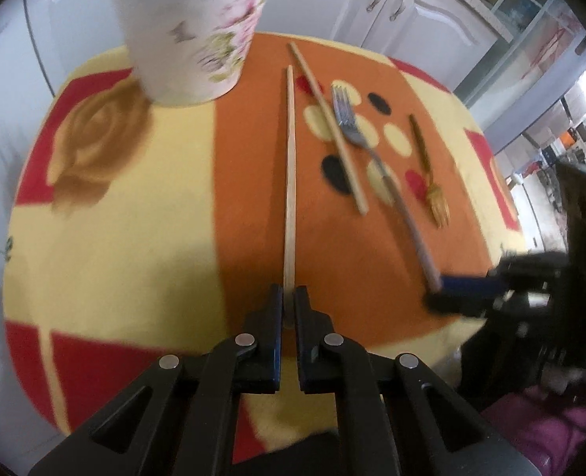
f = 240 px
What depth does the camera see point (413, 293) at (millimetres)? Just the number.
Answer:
155
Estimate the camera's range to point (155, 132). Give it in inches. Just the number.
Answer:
5.7
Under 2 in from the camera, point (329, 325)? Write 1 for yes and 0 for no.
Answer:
0
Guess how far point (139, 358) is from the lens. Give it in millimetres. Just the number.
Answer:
99
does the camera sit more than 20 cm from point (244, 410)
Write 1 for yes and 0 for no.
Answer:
0
